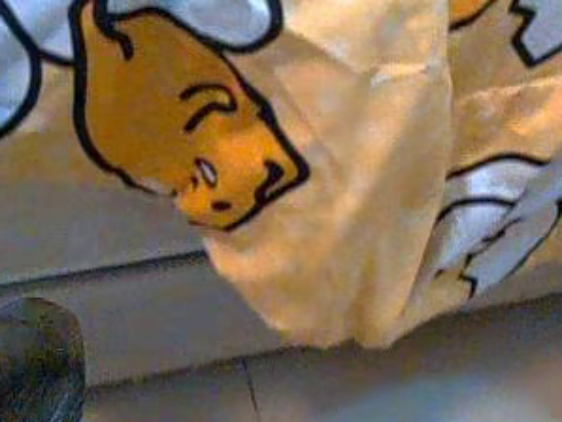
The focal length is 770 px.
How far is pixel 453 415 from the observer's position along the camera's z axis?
0.810 metres

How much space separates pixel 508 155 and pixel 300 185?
15.4cm

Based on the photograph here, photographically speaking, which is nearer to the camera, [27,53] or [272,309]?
[27,53]

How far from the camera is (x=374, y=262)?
44.2cm

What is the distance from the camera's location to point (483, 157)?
0.478 metres

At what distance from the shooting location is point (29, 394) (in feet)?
0.261

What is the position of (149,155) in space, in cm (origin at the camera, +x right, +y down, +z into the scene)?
(-7.1, -3.0, 41.3)

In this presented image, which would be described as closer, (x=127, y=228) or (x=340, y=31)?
(x=340, y=31)

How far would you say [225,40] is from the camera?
0.345 meters

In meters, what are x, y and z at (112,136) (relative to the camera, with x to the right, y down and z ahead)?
(-0.087, -0.038, 0.391)

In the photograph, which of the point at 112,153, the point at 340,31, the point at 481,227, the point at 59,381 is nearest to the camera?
the point at 59,381

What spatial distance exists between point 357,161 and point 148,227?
196 mm

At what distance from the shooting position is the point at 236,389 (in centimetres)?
80.9

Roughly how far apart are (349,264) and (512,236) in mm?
200

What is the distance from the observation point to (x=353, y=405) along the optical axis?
2.652 feet

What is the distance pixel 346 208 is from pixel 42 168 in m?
0.159

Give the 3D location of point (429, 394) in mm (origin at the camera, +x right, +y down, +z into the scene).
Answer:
(162, 202, 821)

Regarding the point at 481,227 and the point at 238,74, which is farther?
the point at 481,227

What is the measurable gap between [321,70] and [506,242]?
0.287m

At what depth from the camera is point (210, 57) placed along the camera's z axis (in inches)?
14.22

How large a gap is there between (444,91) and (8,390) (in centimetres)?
33.0

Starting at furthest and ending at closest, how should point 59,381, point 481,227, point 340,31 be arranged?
point 481,227, point 340,31, point 59,381

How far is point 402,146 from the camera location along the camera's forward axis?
0.377 m
